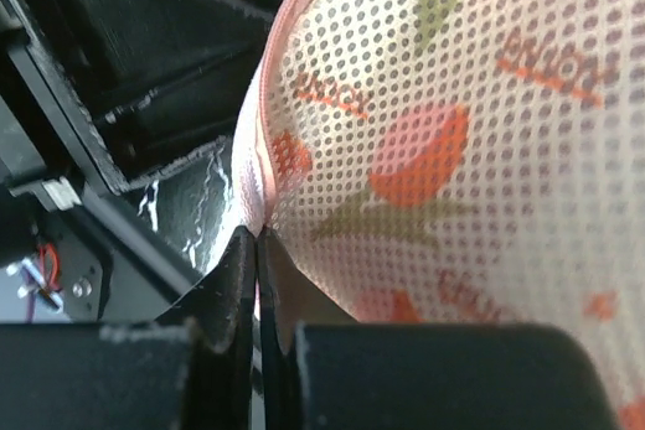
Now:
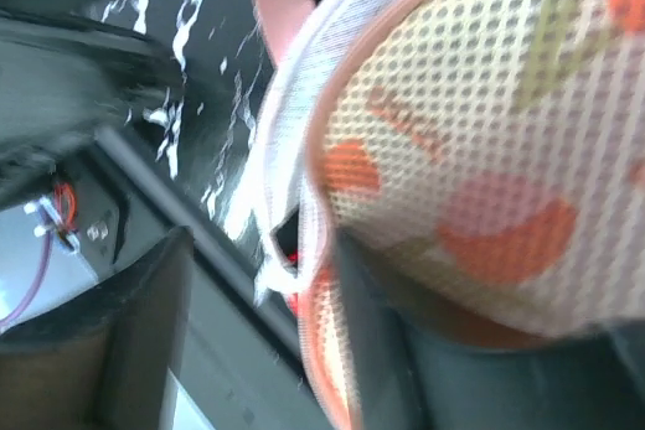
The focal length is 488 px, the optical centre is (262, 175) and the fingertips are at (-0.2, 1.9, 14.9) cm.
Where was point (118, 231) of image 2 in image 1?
[102, 286]
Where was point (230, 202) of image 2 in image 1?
[210, 251]
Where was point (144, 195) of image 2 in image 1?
[127, 249]
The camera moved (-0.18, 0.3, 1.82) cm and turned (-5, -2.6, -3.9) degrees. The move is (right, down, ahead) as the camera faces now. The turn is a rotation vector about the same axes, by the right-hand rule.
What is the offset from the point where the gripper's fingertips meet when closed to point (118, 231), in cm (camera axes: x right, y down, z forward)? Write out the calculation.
Match in image 1: (102, 286)
Lens distortion: small
Corrected for the turn = (102, 286) rotated by (5, 2.6, 3.9) degrees = (123, 231)
Parallax in x = 123 − 118 = 5 px, too small to triangulate
Estimated depth ≈ 33.2 cm
Right of the camera = (x − centre x) × depth ÷ focal length = (118 − 262) × 33.2 ÷ 488 = -9.8 cm
Down from the camera = (y − centre y) × depth ÷ focal length = (231 − 175) × 33.2 ÷ 488 = 3.8 cm
From the fingertips = (right, down, depth) − fingertips = (-9.8, 3.8, 33.2) − (-0.2, 1.9, 14.9) = (-9.6, 1.9, 18.3) cm
Between the fingers? no
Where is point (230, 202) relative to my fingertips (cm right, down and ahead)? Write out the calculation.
Match in image 1: (210, 251)
Lens distortion: small
Corrected for the turn = (210, 251) rotated by (5, 2.6, 3.9) degrees = (229, 205)
Parallax in y = 205 − 202 = 3 px, too small to triangulate
Estimated depth ≈ 24.6 cm
Right of the camera = (x − centre x) × depth ÷ focal length = (230 − 262) × 24.6 ÷ 488 = -1.6 cm
Down from the camera = (y − centre y) × depth ÷ focal length = (202 − 175) × 24.6 ÷ 488 = 1.4 cm
From the fingertips = (right, down, depth) − fingertips = (-1.6, 1.4, 24.6) − (-0.2, 1.9, 14.9) = (-1.4, -0.5, 9.7) cm
Between the fingers? no
